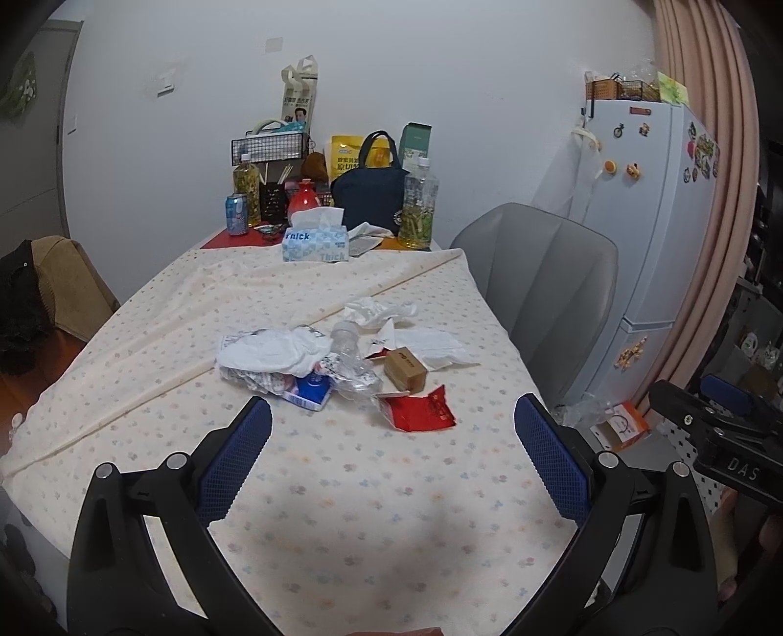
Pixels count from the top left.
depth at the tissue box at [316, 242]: 57.7 centimeters
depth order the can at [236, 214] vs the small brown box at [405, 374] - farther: the can
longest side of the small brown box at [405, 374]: 5.8 centimeters
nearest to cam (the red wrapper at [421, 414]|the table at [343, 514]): the table
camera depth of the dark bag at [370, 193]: 75.4 centimeters
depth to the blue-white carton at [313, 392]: 28.9 centimeters
